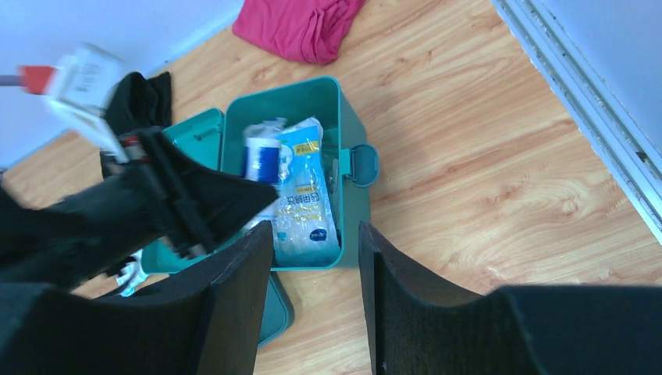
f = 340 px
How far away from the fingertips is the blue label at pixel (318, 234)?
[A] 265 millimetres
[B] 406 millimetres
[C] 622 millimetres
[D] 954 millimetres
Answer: [A] 265 millimetres
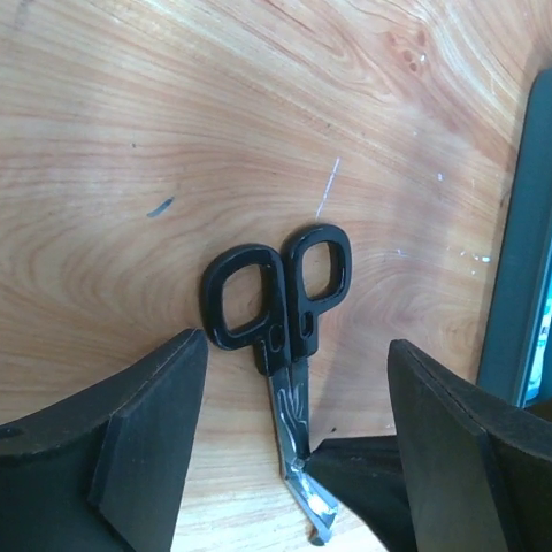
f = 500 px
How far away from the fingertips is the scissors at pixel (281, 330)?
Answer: 21 millimetres
